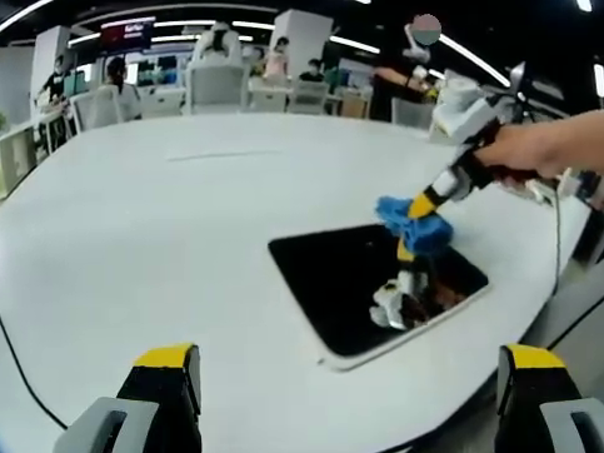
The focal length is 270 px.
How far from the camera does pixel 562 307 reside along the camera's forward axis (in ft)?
0.85

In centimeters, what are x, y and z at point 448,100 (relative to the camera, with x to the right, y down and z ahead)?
(16.7, -15.1, 25.1)

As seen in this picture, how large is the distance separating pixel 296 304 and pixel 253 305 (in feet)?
0.13

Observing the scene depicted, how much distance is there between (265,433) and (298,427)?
0.071 feet

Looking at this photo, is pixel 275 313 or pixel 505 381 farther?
pixel 275 313

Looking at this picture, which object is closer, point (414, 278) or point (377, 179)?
point (414, 278)

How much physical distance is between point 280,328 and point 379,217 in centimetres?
24.0

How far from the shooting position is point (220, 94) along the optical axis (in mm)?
1678

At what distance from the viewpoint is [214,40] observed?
1.86 meters

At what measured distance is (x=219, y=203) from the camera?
0.37 metres

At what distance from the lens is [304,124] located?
988 millimetres

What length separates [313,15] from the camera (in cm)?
365.9

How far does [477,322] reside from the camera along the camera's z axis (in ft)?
0.71

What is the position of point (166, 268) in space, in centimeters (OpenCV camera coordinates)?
(-14.1, 4.2, 24.6)

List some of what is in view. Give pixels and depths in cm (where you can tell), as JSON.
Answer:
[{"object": "big white table", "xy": [153, 238], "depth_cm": 28.4}, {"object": "black cable", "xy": [9, 342]}, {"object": "blue cleaning cloth", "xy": [414, 225], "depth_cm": 32.8}]

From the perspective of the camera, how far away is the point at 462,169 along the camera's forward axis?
27.0 cm

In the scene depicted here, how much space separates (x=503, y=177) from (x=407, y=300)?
195 mm
